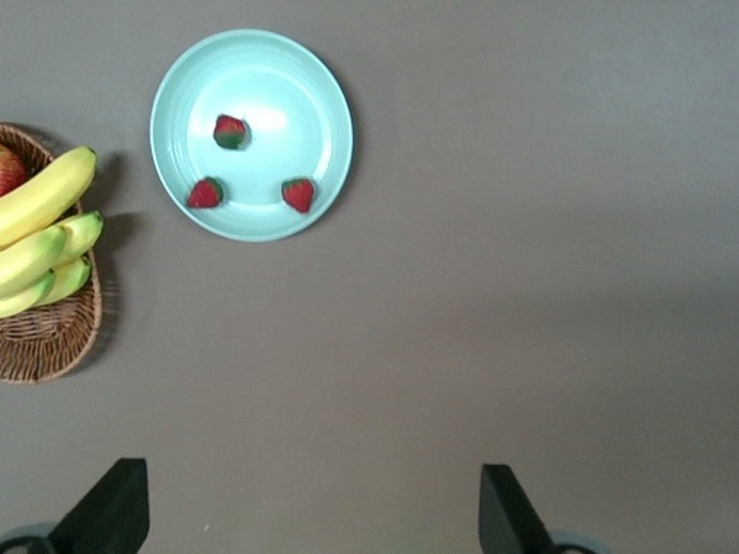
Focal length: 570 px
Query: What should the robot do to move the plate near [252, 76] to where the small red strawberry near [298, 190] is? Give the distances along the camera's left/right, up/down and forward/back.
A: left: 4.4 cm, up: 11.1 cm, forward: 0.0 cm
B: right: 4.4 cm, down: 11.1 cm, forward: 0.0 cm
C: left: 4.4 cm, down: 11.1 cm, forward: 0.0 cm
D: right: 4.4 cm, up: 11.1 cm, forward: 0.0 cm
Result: B: right: 4.4 cm, down: 11.1 cm, forward: 0.0 cm
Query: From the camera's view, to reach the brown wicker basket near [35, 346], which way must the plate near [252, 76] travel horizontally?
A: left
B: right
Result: A: left
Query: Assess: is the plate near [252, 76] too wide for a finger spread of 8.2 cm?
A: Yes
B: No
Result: A: Yes
